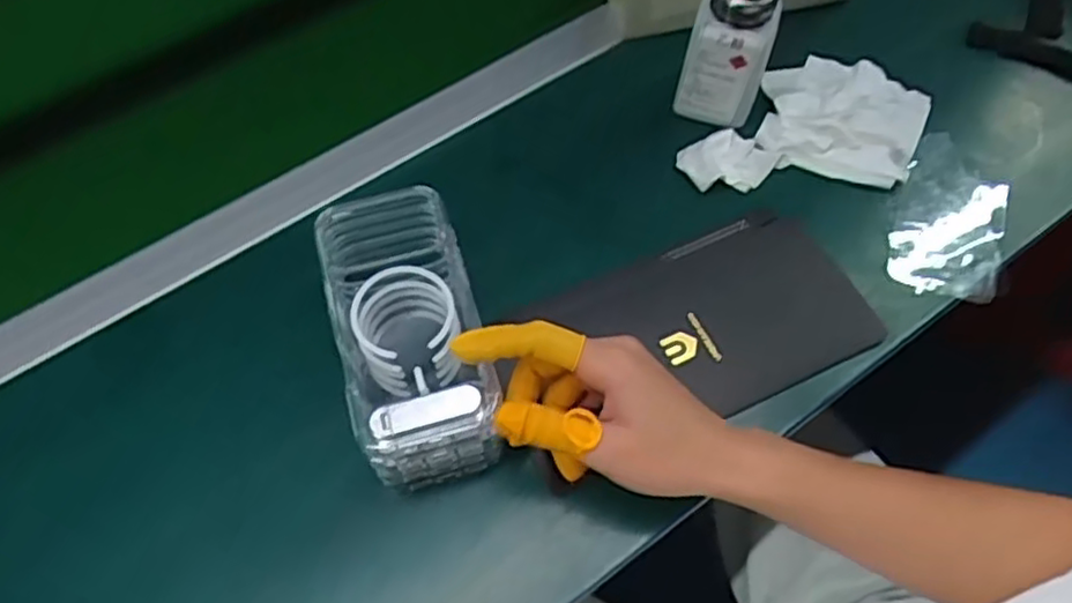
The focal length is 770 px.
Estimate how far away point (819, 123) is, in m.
0.529
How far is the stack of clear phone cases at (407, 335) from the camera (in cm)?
43.8
